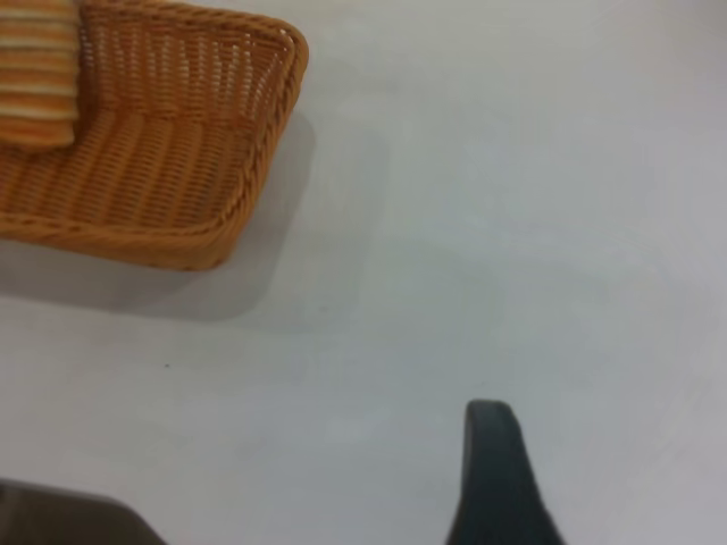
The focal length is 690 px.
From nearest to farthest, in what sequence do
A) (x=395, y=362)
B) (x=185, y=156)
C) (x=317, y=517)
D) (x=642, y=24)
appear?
1. (x=317, y=517)
2. (x=395, y=362)
3. (x=185, y=156)
4. (x=642, y=24)

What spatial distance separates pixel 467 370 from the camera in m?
0.45

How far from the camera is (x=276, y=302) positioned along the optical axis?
0.47 meters

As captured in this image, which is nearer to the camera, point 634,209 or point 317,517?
point 317,517

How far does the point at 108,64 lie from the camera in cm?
51.9

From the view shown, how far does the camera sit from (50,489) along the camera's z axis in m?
0.40

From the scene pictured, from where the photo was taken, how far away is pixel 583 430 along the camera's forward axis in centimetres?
43.6

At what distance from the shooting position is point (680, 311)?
481 millimetres

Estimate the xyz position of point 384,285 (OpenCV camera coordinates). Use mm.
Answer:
(18, 5, 478)

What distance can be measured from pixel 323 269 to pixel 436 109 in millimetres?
175

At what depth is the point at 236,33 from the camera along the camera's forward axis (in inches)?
18.98

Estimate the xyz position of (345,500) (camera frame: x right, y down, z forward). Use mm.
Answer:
(-7, 130, 407)

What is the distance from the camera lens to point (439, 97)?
1.857ft

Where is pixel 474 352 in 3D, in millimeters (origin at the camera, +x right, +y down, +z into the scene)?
(77, 49, 457)

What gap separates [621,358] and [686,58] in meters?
0.30

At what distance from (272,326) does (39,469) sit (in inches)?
6.28

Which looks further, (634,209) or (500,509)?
(634,209)

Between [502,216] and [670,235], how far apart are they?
12.3 cm

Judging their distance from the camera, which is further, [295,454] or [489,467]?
[295,454]

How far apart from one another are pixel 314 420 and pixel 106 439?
0.407 ft

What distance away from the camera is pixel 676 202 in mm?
527

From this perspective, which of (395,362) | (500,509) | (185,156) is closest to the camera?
(500,509)

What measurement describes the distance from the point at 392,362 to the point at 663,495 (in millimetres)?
181
